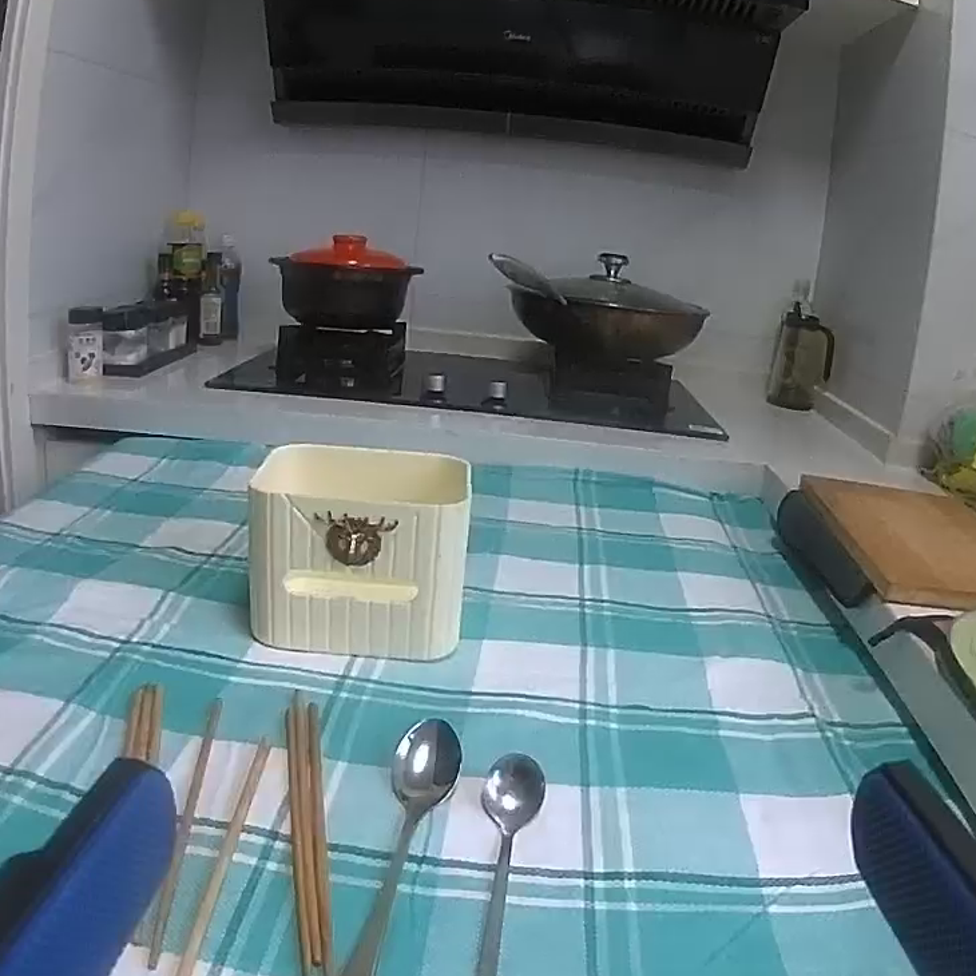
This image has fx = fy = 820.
the cream utensil holder seen at (357, 539)_width	154 mm.
the matt wooden chopstick seen at (260, 756) compared to the pot seen at (602, 316), nearer	The matt wooden chopstick.
the metal spoon seen at (424, 762) camera range	465 mm.
